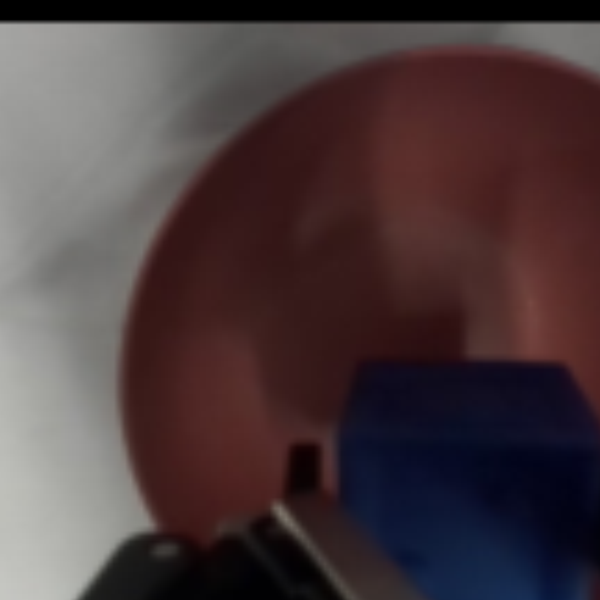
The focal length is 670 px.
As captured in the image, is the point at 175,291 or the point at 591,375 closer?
the point at 175,291

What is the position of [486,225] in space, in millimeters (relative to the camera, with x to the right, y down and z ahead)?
(62, -25, 228)

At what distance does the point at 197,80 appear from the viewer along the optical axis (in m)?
0.220

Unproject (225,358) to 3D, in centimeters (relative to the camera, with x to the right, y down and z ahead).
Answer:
(-2.5, 2.0, 22.1)

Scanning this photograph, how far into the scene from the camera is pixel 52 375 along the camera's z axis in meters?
0.231

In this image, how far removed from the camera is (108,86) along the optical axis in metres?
0.218

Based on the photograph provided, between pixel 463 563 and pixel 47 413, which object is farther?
pixel 47 413

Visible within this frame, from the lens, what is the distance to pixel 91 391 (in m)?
0.232

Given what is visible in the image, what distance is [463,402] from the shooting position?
0.457 feet

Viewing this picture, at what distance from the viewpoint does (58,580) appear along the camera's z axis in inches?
9.53

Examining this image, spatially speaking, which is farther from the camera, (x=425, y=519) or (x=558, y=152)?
(x=558, y=152)

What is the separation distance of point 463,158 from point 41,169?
0.434ft

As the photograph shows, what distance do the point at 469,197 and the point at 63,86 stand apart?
132 mm

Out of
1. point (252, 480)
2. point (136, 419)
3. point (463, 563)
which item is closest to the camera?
point (463, 563)

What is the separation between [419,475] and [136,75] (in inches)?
6.17

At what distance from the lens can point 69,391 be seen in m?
0.232

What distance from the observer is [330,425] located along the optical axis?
236mm

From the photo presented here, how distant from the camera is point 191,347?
20.6 cm

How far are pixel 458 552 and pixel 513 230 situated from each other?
13.2 cm

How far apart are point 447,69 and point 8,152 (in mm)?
136

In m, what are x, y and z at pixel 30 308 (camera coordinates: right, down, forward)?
(-0.089, 0.003, 0.227)

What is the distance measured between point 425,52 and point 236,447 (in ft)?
0.429

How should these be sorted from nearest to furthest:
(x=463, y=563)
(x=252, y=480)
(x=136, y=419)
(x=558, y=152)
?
(x=463, y=563) < (x=136, y=419) < (x=558, y=152) < (x=252, y=480)
